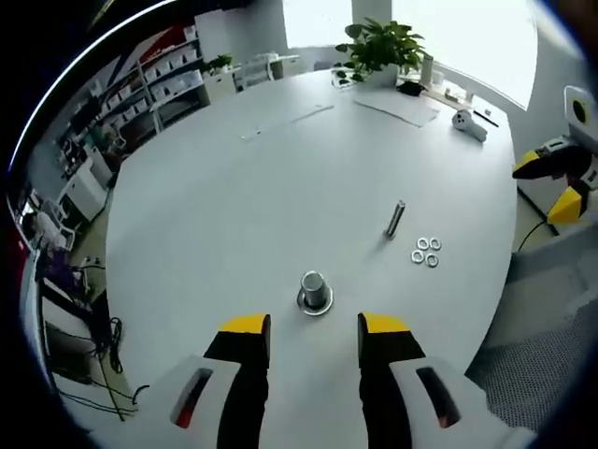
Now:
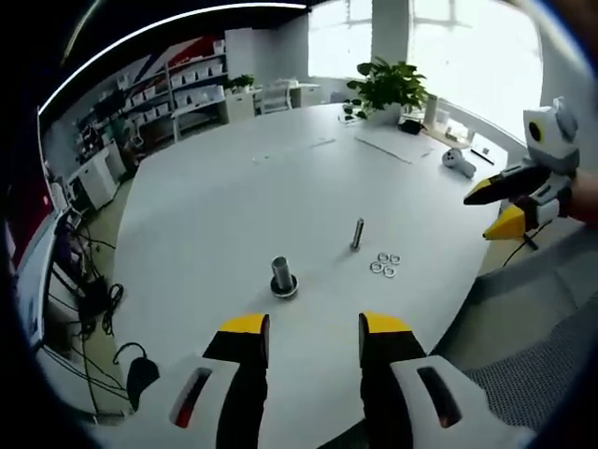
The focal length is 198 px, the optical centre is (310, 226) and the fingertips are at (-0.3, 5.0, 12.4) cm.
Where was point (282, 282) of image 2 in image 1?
[315, 299]
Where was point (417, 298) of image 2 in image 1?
[462, 288]
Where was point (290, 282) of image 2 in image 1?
[324, 297]
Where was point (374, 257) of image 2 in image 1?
[412, 244]
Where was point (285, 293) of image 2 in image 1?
[317, 310]
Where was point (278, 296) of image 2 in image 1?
[309, 314]
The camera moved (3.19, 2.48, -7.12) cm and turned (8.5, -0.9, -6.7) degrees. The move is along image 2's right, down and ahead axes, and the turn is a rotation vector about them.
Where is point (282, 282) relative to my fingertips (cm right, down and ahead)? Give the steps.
Same point in image 1: (315, 299)
Lens distortion: small
Corrected for the turn = (315, 299) rotated by (-8.5, 0.9, 6.7) degrees = (308, 335)
Disparity in y = 335 - 282 = 53 px
Pixels from centre = 335 - 226 = 109 px
Depth = (focal length × move down - pixels from centre × move ahead) / disparity = (198 × 2.48 - 109 × (-7.12)) / 53 = (491.04 - (-776.08)) / 53 = 1267.12 / 53 = 23.9 cm
Right of the camera ≈ -3.5 cm
Down from the camera ≈ 7.0 cm
Offset = (right, down, depth) - fingertips = (-3.5, 7.0, 23.9) - (-0.3, 5.0, 12.4) = (-3.2, 2.0, 11.5) cm
Would closing now pinch that exact spot? no
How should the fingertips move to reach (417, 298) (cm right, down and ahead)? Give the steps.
Same point in image 1: (462, 288)
Lens distortion: too large to triangulate
Depth by eye ≈ 24.3 cm
Right of the camera ≈ 15.4 cm
Down from the camera ≈ 10.5 cm
Offset = (right, down, depth) - fingertips = (15.4, 10.5, 24.3) - (-0.3, 5.0, 12.4) = (15.7, 5.5, 11.9) cm
Would closing now pinch that exact spot? no
